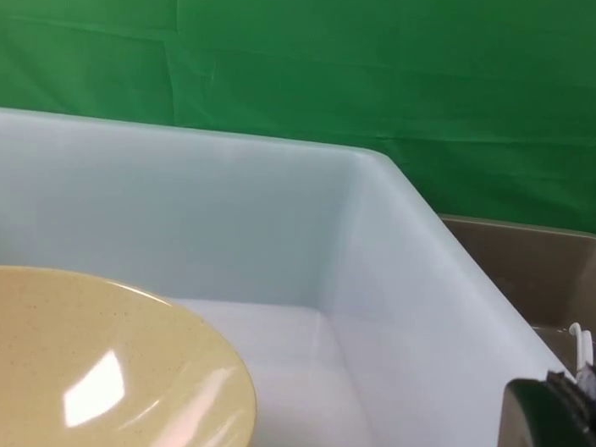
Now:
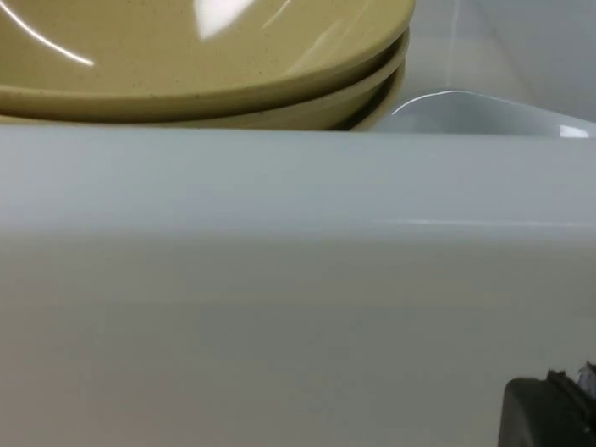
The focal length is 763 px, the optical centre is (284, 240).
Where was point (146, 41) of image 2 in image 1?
[20, 416]
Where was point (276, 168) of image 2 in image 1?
out of view
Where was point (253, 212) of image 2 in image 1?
out of view
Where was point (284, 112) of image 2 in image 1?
out of view
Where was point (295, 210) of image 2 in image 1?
out of view
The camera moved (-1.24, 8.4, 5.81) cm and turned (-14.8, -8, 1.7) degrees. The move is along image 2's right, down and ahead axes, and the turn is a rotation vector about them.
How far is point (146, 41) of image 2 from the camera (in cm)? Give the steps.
Same point in image 1: (20, 416)
Lens distortion: small
With the camera's turn undone = (20, 416) rotated by (14.8, 8, -1.7) degrees = (142, 219)
Disparity in y = 219 - 41 = 178 px
Pixels from centre = 219 - 240 = -21 px
Depth = (focal length · move down - pixels from centre · move ahead) / disparity = (763 · 8.4 - (-21) · 5.81) / 178 = (6409.2 - (-122.01)) / 178 = 6531.21 / 178 = 36.7 cm
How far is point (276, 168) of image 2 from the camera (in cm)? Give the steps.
Same point in image 1: out of view, so can't triangulate
Depth by eye ≈ 14.8 cm
